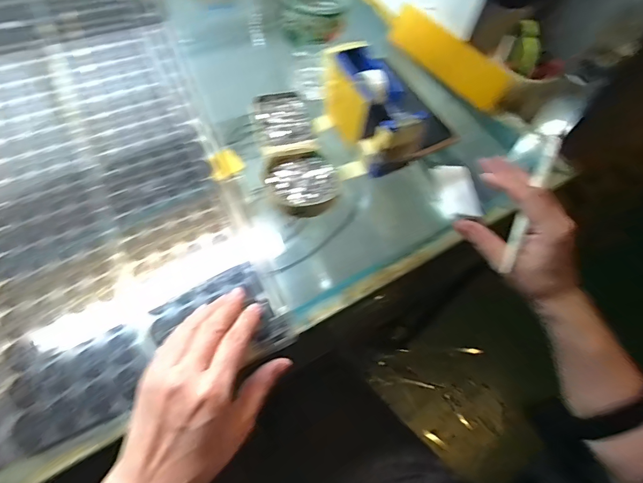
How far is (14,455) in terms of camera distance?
0.287 meters

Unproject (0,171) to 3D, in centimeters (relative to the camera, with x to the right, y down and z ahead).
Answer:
(-33.4, -7.3, 40.9)

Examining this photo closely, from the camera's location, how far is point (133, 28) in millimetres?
542

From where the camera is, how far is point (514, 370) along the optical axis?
110.4 centimetres

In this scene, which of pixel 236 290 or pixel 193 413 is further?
pixel 236 290

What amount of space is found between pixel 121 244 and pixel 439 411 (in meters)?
1.004

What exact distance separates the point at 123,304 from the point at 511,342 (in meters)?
1.024

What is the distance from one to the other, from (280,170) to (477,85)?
29.2cm

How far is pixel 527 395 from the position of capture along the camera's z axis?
1.086m

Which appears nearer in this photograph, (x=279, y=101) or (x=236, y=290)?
(x=236, y=290)

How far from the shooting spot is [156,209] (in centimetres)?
39.6

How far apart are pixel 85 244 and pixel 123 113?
182mm

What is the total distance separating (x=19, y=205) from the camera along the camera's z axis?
1.274 feet

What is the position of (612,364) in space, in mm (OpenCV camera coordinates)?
(267, 113, 360)

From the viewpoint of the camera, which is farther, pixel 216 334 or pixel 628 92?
pixel 628 92

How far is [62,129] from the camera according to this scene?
1.461ft

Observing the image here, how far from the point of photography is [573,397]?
15.24 inches

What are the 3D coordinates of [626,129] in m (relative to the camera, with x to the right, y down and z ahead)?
(0.563, -0.206, 0.726)

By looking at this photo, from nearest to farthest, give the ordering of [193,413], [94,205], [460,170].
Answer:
[193,413] → [94,205] → [460,170]

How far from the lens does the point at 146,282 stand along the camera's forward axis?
0.357 m

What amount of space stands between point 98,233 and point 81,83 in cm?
23.0

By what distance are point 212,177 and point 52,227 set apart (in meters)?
0.158

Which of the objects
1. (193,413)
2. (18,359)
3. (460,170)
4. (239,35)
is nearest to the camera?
(193,413)
